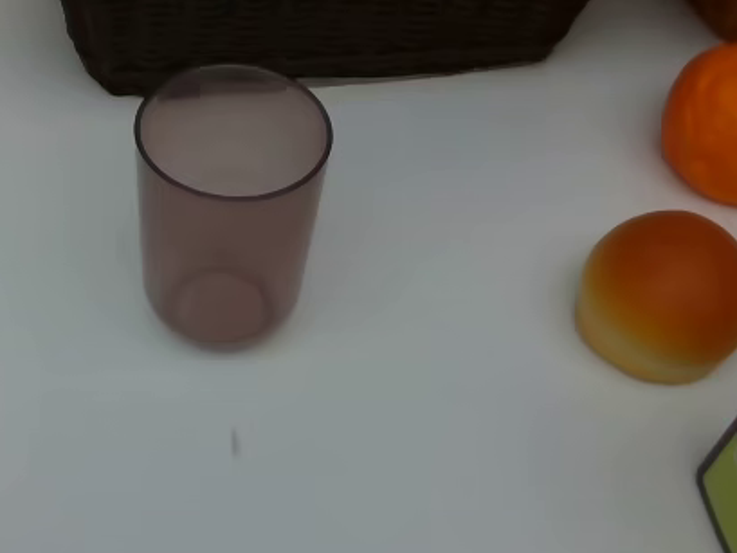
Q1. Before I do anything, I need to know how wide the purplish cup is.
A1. Approx. 6.2 cm.

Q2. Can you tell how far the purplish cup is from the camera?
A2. Approx. 35.2 cm.

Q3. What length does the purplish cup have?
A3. Approx. 10.8 cm.

